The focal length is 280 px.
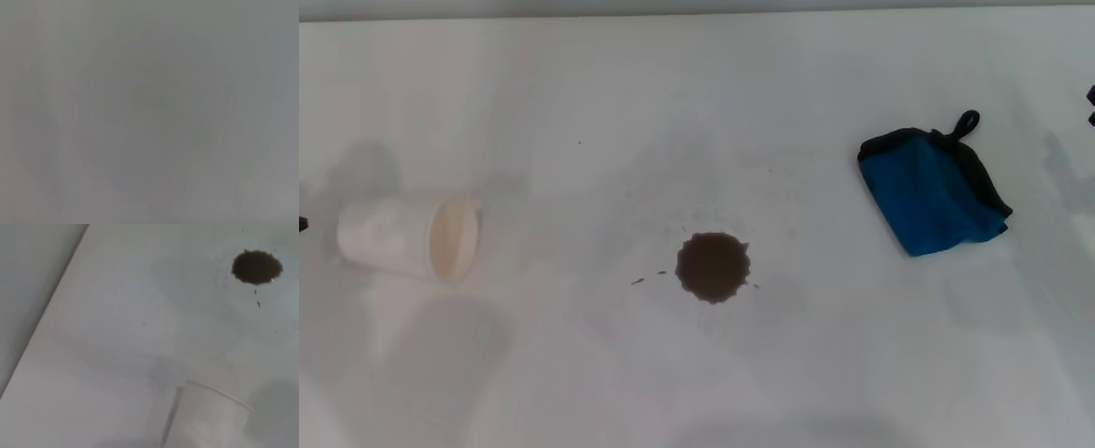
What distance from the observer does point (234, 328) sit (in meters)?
0.391

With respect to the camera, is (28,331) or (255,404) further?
(28,331)

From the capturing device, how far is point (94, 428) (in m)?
0.377

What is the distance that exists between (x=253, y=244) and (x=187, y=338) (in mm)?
185

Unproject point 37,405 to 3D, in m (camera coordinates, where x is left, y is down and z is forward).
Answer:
(0.156, 0.098, 0.411)

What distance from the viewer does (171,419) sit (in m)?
0.358

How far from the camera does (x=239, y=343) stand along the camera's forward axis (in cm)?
38.0

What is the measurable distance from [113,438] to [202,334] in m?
0.182

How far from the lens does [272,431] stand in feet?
1.074

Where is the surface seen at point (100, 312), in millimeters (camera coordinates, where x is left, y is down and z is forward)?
(73, -39, 456)

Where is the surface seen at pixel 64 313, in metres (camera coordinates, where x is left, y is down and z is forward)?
(0.134, -0.039, 0.472)

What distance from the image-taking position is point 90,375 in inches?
16.21

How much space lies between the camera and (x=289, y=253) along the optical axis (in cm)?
42.3

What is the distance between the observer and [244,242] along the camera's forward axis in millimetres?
450

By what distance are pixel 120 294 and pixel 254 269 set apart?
0.685 feet

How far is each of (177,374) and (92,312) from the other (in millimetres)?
176

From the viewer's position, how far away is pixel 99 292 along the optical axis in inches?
18.69

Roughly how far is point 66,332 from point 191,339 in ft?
0.653

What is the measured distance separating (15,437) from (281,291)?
420mm
